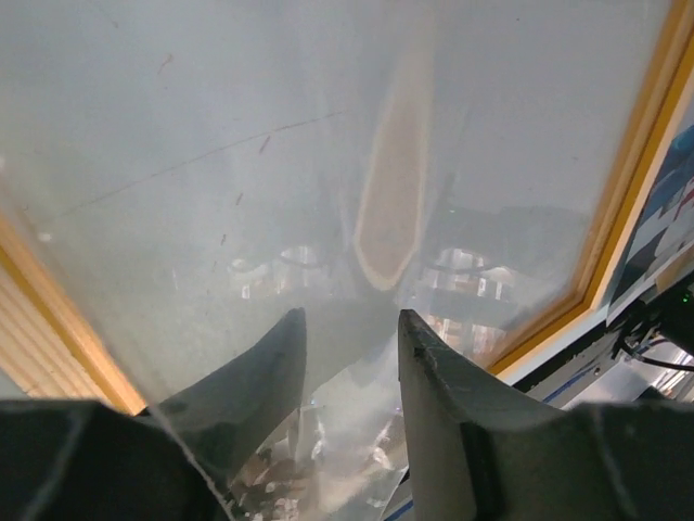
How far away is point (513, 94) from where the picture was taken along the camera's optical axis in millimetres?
200

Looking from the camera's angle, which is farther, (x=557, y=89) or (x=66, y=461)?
(x=557, y=89)

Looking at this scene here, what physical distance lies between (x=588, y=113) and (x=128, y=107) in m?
0.22

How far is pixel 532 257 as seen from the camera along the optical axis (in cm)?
29.9

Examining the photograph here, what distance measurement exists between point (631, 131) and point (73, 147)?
11.45 inches

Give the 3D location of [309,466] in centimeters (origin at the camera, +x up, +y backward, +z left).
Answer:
(-12.6, -28.6, 2.3)

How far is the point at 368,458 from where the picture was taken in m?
0.33

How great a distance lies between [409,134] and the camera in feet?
0.58

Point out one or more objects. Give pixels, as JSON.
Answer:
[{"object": "clear pane", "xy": [274, 142]}]

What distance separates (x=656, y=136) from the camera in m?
0.28

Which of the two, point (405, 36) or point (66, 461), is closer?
point (66, 461)

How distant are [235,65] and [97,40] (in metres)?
0.03

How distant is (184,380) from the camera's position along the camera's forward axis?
185mm

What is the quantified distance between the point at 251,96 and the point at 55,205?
0.06m

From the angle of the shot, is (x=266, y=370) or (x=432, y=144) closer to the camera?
(x=266, y=370)

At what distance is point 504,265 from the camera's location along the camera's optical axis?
0.28m

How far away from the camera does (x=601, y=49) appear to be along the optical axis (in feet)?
0.71

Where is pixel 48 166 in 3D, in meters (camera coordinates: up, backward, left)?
(0.023, -0.116, 0.074)
